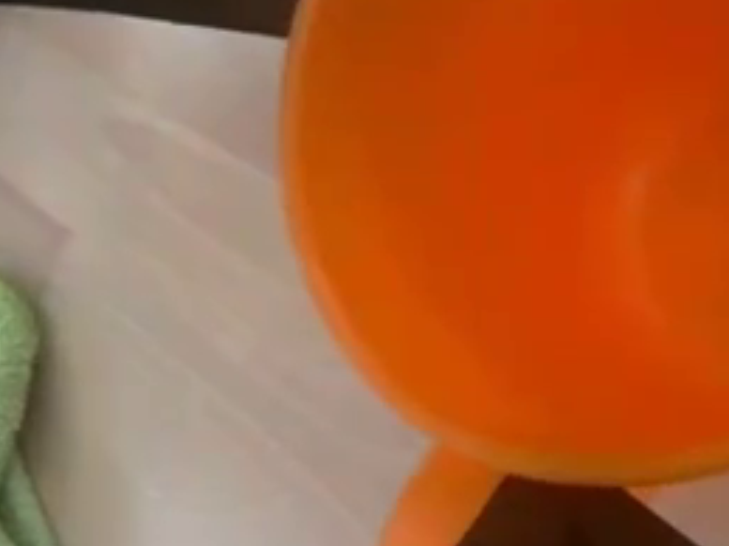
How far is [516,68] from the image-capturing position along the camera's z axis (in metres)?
0.146

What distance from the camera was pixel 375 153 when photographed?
0.423 ft

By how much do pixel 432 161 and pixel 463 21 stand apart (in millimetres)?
21

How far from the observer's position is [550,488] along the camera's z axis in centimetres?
9.1

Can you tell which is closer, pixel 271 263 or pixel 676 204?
pixel 676 204

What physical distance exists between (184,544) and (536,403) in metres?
0.160

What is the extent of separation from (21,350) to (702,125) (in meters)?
0.210

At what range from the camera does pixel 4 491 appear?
0.282 meters

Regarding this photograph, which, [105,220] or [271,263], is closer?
[271,263]

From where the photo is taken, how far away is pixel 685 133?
0.539ft

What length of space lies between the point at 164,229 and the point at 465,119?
5.84 inches

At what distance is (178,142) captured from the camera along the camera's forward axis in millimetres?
273

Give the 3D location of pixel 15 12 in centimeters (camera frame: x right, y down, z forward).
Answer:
(-11.6, -8.7, 33.6)

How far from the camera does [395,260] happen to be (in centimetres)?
12.4

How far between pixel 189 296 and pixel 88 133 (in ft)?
0.239

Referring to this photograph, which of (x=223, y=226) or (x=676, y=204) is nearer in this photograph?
(x=676, y=204)

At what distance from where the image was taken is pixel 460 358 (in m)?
0.116

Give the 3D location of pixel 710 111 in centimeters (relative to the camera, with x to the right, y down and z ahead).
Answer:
(6.2, -2.9, 16.1)

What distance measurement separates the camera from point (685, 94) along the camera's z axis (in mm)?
161

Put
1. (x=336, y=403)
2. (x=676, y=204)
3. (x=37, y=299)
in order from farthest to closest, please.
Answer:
(x=37, y=299), (x=336, y=403), (x=676, y=204)

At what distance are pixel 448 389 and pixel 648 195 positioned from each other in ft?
0.256

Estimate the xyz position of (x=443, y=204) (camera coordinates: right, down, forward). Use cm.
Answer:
(1.2, -1.0, 13.7)

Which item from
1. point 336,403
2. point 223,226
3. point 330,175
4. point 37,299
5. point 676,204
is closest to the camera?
point 330,175
